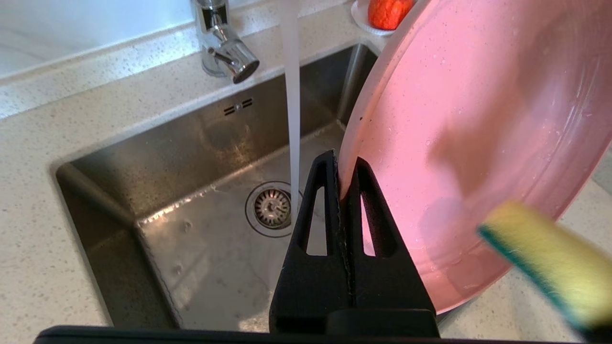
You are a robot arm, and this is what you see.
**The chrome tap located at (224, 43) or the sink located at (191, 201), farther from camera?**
The sink

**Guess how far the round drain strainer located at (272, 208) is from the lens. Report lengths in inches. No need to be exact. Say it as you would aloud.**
Twenty-five inches

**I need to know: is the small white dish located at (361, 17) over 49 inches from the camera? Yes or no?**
No

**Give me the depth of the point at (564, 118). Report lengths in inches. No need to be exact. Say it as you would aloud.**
Seven inches

